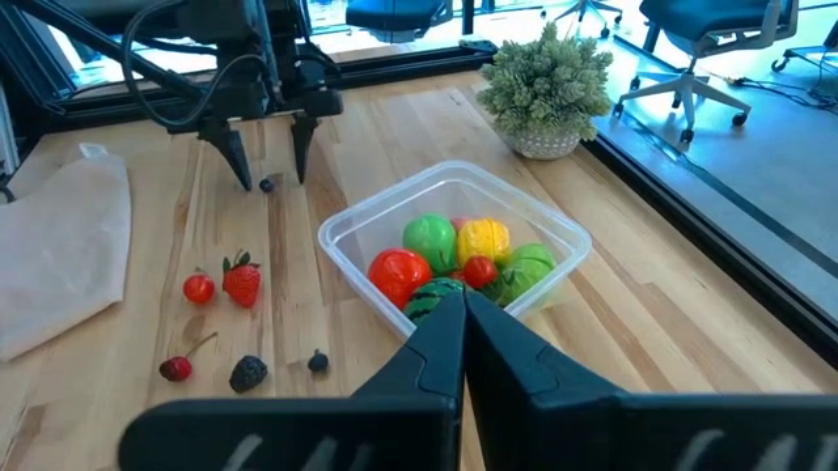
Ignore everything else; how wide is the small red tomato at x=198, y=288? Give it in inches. 1.1 inches
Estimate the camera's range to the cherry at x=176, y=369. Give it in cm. 31.9 centimetres
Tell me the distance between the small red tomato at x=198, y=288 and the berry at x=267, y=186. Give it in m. 0.167 metres
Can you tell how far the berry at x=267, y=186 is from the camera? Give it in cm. 50.1 centimetres
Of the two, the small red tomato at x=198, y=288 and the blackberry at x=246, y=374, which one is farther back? The small red tomato
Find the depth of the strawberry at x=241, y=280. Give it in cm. 37.1 centimetres
